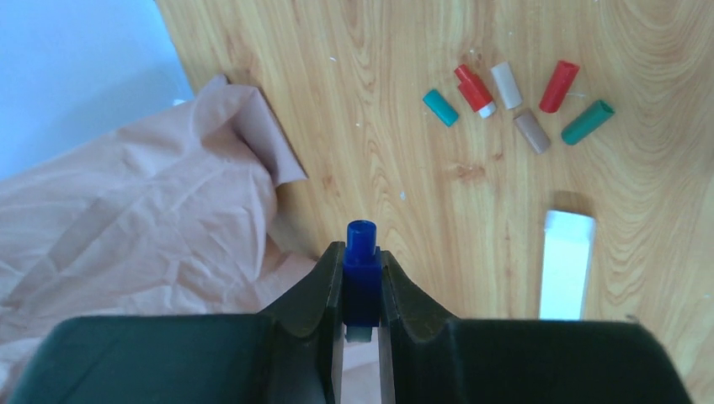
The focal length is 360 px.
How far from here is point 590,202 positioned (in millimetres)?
255

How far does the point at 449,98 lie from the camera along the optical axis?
0.927 feet

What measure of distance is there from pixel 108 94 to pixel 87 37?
0.231 ft

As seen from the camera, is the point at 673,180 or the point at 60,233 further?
the point at 60,233

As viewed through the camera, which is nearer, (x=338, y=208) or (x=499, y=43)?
(x=499, y=43)

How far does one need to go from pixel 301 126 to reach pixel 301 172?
59 mm

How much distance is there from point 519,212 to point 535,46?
126 mm

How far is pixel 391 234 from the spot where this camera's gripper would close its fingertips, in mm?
260

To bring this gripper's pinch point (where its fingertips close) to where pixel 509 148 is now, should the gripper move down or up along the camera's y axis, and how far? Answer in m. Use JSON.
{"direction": "up", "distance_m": 0.061}

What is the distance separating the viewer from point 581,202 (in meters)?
0.259

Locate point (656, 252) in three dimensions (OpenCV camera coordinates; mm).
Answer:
(199, 31, 243)

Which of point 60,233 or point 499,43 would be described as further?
point 60,233

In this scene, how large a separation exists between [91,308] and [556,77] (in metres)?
0.432

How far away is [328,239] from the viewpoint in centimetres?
49.5

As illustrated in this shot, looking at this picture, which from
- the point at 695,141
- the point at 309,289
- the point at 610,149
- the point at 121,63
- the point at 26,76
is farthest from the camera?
the point at 121,63

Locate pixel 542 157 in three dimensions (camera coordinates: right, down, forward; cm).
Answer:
(12.9, -3.5, 26.1)

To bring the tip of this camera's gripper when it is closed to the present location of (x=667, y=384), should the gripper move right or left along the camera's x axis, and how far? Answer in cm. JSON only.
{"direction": "right", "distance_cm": 2.7}

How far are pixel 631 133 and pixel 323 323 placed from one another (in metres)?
0.236

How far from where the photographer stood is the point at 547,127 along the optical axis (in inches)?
9.76

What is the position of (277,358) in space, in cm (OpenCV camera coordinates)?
(-1.1, 1.9, 4.5)

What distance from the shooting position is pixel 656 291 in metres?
0.257

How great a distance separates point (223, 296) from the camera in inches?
15.90

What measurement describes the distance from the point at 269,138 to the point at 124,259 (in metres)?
0.201

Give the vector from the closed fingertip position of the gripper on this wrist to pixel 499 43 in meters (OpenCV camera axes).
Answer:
(0.092, -0.127, 0.091)

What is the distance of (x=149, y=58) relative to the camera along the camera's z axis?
51.1 cm

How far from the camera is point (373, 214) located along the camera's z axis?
0.410 metres

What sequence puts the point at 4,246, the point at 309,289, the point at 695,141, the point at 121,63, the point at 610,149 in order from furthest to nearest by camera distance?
1. the point at 121,63
2. the point at 4,246
3. the point at 610,149
4. the point at 695,141
5. the point at 309,289
